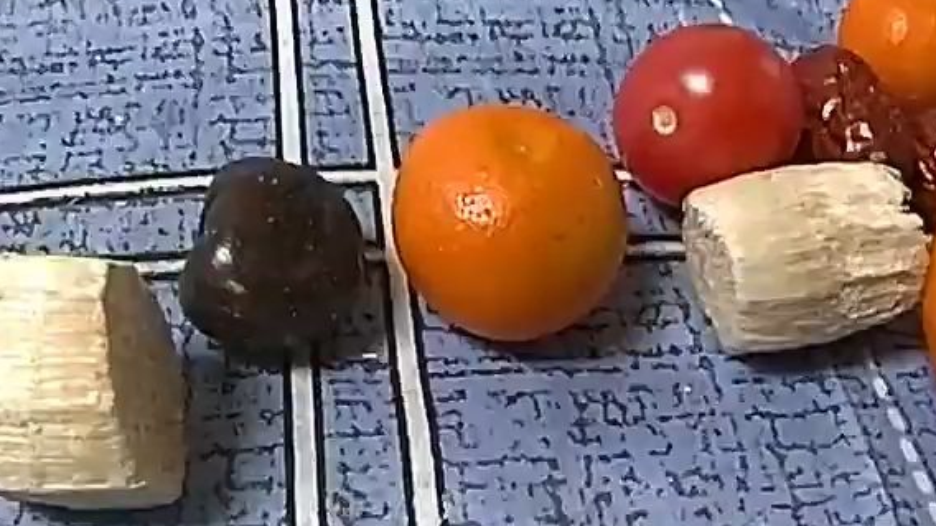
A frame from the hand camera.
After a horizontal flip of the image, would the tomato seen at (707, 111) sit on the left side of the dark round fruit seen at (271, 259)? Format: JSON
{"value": "yes"}

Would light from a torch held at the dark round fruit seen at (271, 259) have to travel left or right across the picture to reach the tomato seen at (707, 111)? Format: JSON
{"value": "right"}

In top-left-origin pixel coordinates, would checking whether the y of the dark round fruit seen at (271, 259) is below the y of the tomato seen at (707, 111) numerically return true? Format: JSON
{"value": "no"}

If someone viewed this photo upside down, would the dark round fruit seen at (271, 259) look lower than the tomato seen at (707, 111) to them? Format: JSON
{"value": "no"}

